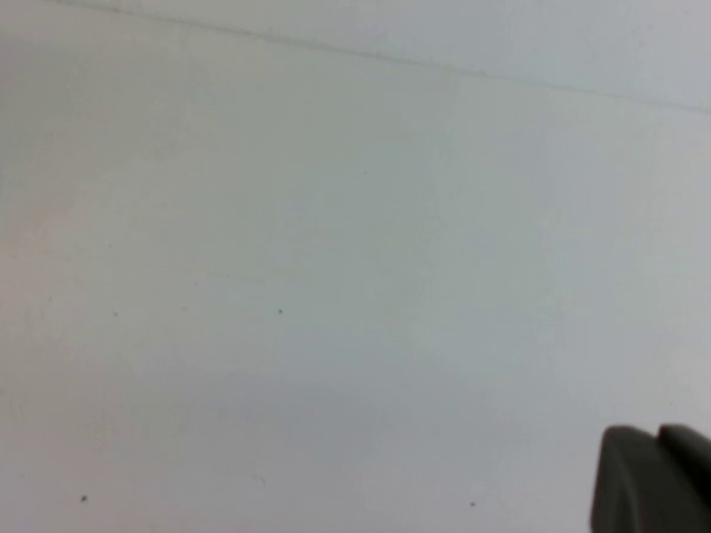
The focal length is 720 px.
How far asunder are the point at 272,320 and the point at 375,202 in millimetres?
117

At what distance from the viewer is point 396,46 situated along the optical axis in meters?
0.560

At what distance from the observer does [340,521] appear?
0.258 m

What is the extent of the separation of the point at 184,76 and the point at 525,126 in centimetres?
23.8

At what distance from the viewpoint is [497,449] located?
0.295 metres

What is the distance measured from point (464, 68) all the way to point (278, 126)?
0.604 feet

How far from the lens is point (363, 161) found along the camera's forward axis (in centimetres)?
44.7

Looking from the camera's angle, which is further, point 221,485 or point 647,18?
point 647,18

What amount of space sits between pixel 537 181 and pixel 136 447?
0.995ft

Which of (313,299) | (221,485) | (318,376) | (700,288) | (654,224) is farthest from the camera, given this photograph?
(654,224)

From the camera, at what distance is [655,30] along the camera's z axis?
552 millimetres

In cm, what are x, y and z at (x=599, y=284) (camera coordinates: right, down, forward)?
(13.1, 1.0, 39.2)

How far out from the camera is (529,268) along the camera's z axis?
392 millimetres

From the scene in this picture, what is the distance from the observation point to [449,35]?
0.555 metres

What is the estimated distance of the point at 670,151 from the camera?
0.527m

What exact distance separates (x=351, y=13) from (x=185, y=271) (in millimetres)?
286

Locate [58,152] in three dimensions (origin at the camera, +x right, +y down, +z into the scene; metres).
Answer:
(-0.161, -0.061, 0.399)

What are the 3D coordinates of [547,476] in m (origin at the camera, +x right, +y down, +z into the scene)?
(0.076, 0.084, 0.289)

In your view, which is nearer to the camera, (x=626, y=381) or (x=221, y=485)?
(x=221, y=485)

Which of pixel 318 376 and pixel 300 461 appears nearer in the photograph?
pixel 300 461

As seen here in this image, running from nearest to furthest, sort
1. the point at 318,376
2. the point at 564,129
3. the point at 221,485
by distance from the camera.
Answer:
the point at 221,485 → the point at 318,376 → the point at 564,129

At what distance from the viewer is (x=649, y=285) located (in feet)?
1.310

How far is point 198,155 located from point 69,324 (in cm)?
14.8
